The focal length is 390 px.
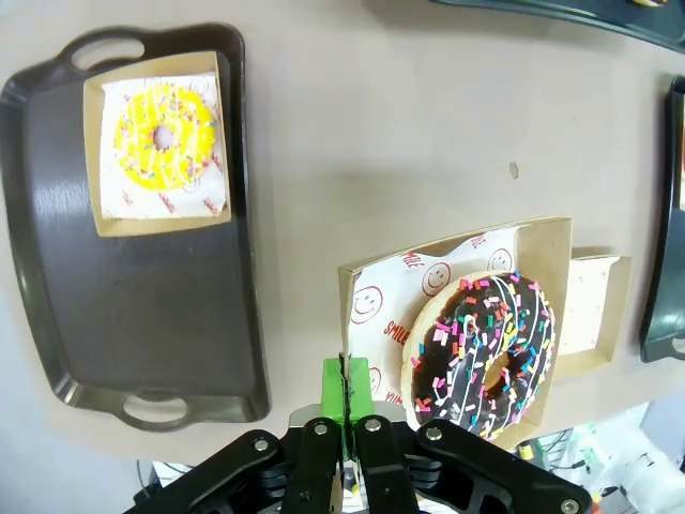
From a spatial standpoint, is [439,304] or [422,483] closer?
[422,483]

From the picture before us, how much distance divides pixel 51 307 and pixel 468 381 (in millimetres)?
439

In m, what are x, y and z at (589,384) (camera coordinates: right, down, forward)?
(0.339, 0.168, 0.437)

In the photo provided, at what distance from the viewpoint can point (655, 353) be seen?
41.7 centimetres

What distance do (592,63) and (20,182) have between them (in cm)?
64.1

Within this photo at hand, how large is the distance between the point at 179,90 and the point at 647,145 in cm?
50.9

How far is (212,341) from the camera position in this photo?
1.242 feet

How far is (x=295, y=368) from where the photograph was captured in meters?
0.396

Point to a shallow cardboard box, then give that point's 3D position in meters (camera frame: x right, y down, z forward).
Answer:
(384,300), at (0.018, 0.016, 0.160)

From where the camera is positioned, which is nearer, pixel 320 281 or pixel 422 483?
pixel 422 483

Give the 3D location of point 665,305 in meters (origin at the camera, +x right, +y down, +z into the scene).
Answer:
(0.455, 0.061, 0.405)

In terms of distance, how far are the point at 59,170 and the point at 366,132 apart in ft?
1.037

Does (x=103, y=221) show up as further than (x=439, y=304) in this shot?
Yes

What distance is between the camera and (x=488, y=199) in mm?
358

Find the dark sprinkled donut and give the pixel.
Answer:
(483, 352)

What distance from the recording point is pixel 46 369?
360 mm

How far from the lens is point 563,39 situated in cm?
31.4

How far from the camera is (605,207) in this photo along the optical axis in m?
0.367

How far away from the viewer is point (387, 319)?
0.537 ft
